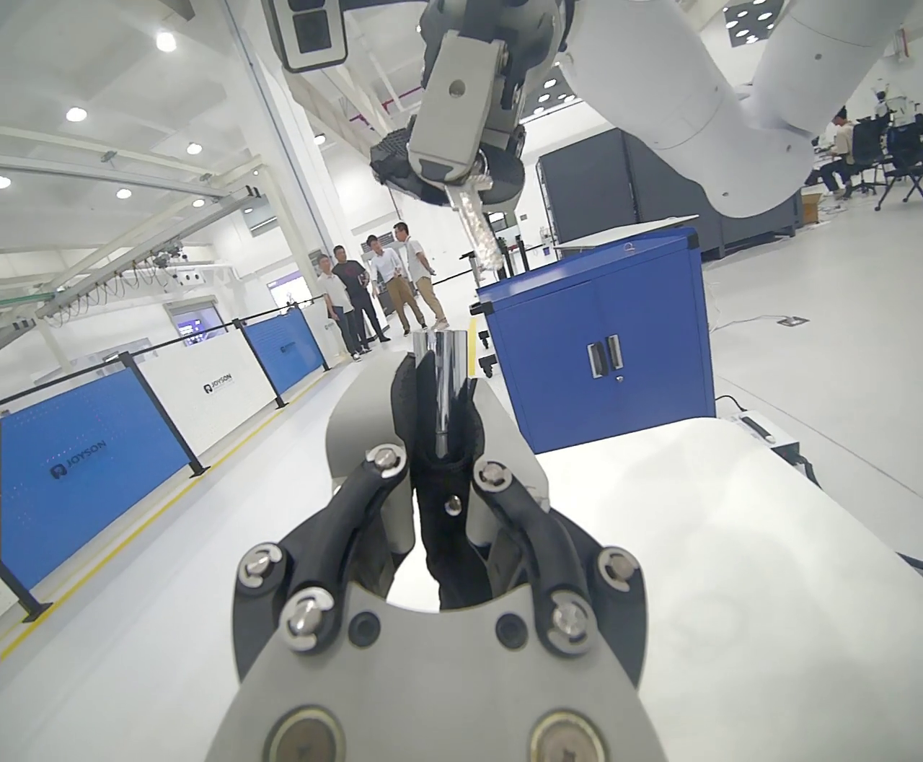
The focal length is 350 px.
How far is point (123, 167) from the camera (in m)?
3.851
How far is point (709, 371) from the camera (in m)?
1.054
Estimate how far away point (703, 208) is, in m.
3.367
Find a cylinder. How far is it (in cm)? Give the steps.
Location: (447, 345)
Endpoints: (439, 331), (439, 459)
Apparent size = 459 - 331 = 128 px
Real size: about 4.4 cm
Depth = focal length * real size / apparent size = 350 * 4.4 / 128 = 12.0 cm
